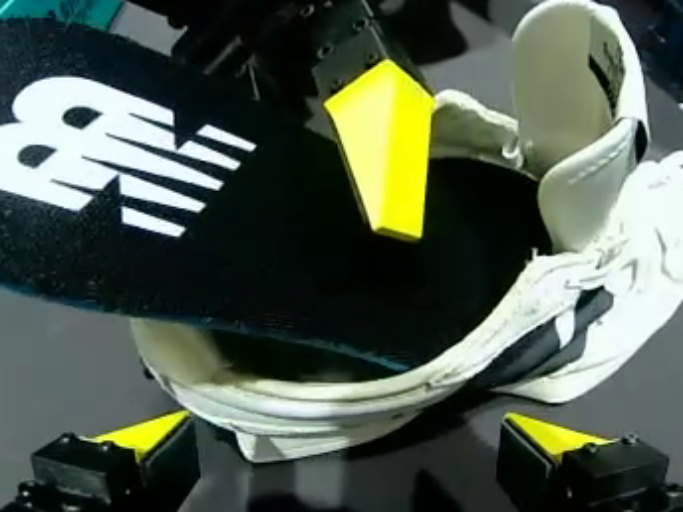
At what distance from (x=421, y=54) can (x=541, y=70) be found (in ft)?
0.89

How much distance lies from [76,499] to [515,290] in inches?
4.52

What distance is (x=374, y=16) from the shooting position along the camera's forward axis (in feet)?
0.33

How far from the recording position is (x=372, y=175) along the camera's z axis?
93 mm

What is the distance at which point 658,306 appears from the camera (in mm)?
160

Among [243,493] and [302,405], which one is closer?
[302,405]

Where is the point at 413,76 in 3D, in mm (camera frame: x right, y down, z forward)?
(18, -46, 100)

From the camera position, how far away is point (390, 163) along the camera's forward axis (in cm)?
9.2

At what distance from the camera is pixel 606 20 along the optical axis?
0.07 m

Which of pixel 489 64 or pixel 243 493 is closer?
pixel 243 493

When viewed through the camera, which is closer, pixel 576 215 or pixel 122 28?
pixel 576 215

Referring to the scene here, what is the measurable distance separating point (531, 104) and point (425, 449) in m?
0.15

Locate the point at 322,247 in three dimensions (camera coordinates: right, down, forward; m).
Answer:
(-0.004, -0.002, 0.088)

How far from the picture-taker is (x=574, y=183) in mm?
87

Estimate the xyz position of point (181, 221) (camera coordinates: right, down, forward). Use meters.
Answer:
(-0.027, -0.006, 0.067)

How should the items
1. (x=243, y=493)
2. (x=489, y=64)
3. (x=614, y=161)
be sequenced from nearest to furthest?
(x=614, y=161) < (x=243, y=493) < (x=489, y=64)

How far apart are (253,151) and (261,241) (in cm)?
1.9

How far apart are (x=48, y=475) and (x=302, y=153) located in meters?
0.09

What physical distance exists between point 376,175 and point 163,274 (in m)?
0.05

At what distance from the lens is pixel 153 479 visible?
83 mm

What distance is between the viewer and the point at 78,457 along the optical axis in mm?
66

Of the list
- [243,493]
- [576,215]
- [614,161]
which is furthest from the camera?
[243,493]

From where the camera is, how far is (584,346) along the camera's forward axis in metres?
0.16
